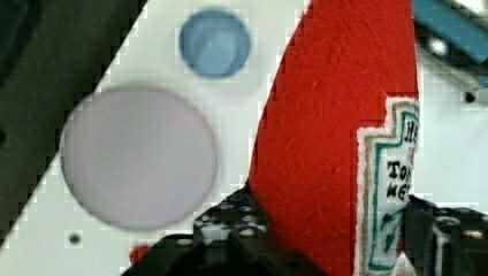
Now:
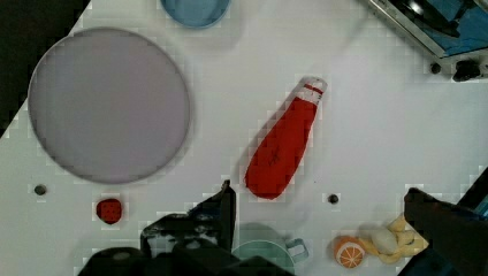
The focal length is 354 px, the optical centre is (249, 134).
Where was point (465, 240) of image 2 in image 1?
on the gripper
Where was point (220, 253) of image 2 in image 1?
on the gripper
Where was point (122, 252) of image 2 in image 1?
on the gripper
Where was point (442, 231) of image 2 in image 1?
on the gripper
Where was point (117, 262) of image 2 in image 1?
on the gripper
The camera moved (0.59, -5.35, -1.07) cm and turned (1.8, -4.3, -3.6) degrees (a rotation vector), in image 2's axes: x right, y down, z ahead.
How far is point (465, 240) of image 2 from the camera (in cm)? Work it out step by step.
Match in image 1: it moves with the camera, so can't triangulate
Depth by eye ≈ 12.5 cm
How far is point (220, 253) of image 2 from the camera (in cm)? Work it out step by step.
Match in image 1: it moves with the camera, so can't triangulate
Depth by eye ≈ 9.8 cm
